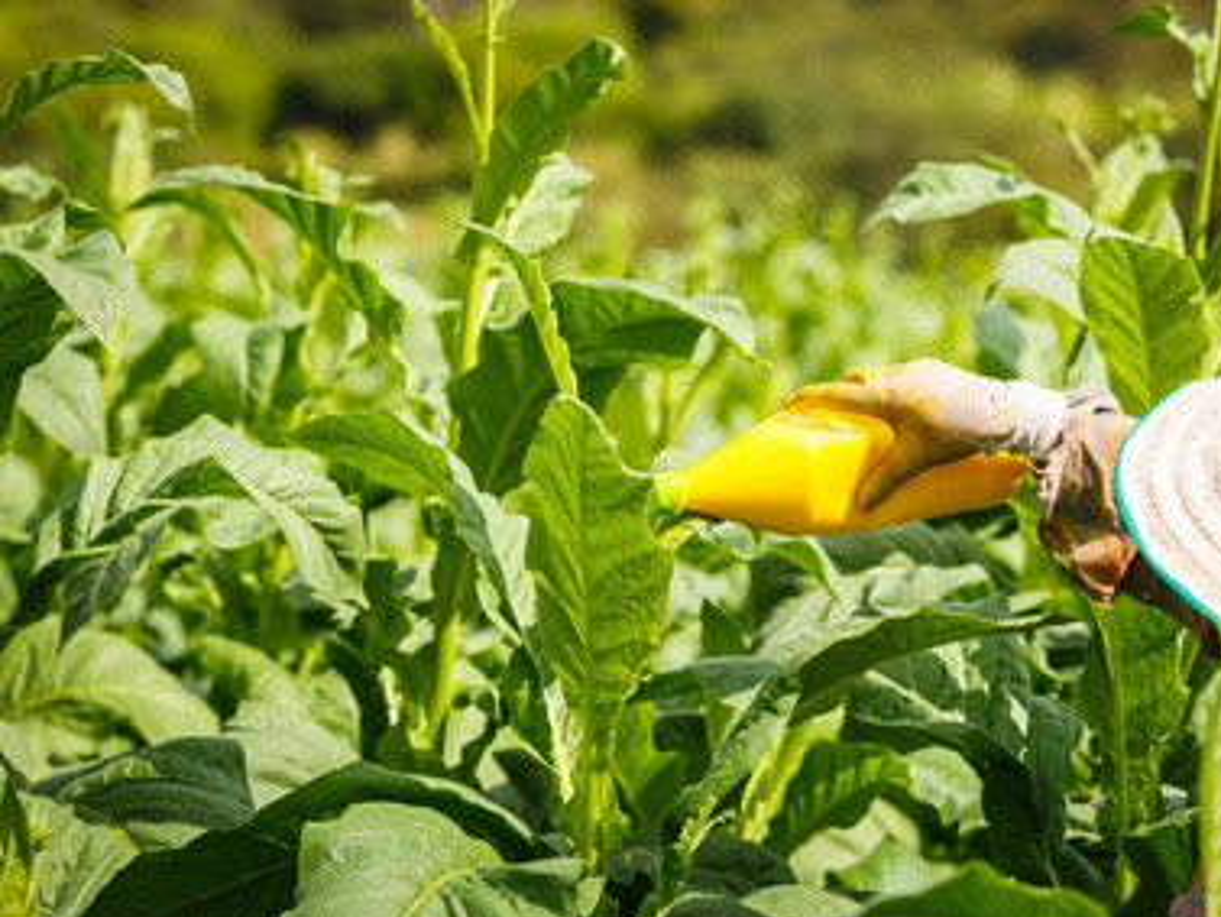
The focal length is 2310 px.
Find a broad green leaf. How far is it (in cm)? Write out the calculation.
Position in the image: (591, 597)
Edges: (584, 406), (591, 866)
Span in pixels = sqrt((591 - 584)^2 + (866 - 406)^2) = 460 px
Physical span ≈ 32.7 cm
Distance = focal length * physical span / span in pixels = 2310 * 32.7 / 460 = 164.2 cm
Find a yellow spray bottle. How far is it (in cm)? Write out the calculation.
Position in the image: (824, 477)
Edges: (655, 477), (1021, 477)
Span in pixels = 1021 - 655 = 366 px
Physical span ≈ 25.7 cm
Distance = focal length * physical span / span in pixels = 2310 * 25.7 / 366 = 162.2 cm
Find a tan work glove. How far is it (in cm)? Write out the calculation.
Position in the image: (940, 416)
Edges: (785, 406), (1060, 422)
Span in pixels = sqrt((1060 - 785)^2 + (422 - 406)^2) = 275 px
Physical span ≈ 19.5 cm
Distance = focal length * physical span / span in pixels = 2310 * 19.5 / 275 = 163.8 cm
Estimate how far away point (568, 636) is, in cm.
168.2
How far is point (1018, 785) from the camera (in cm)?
186.8
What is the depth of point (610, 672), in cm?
168.6
